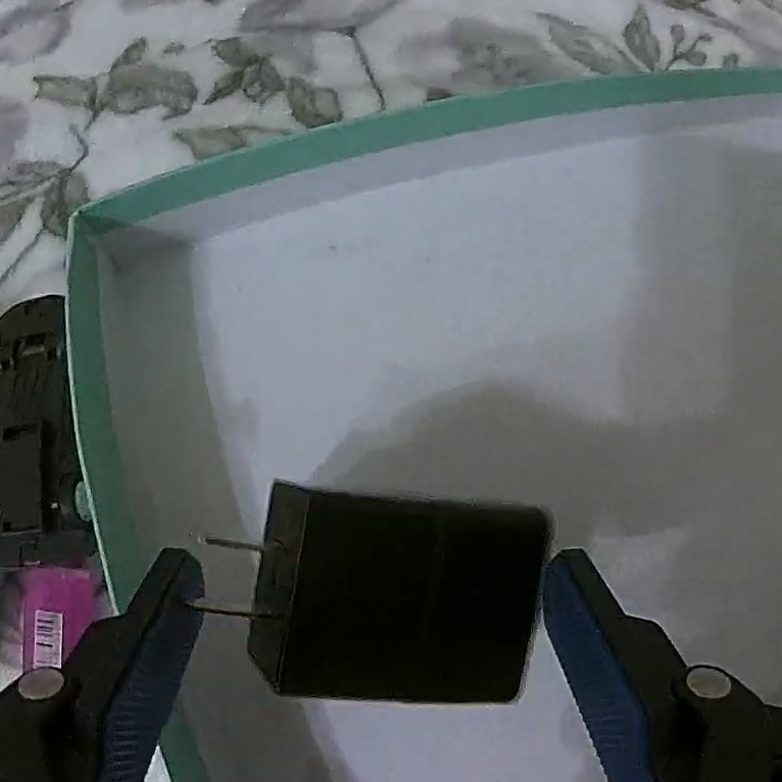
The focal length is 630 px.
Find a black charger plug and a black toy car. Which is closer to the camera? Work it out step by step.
Black charger plug: pixel (398, 601), depth: about 10.3 cm
Black toy car: pixel (26, 433), depth: about 14.2 cm
Depths: 10.3 < 14.2
Answer: black charger plug
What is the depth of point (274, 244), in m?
0.18
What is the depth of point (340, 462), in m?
0.16
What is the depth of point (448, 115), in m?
0.17
